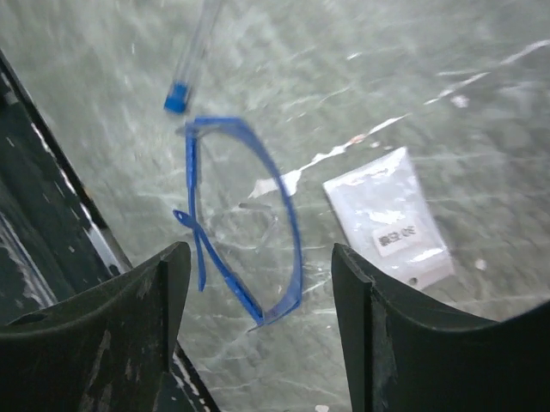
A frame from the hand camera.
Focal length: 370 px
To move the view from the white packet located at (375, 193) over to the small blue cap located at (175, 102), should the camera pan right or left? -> left
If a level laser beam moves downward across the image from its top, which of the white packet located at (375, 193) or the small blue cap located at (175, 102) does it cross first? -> the small blue cap
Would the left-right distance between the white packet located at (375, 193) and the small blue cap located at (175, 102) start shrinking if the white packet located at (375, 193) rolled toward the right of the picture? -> no
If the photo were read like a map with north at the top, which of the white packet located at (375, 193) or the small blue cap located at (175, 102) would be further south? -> the white packet
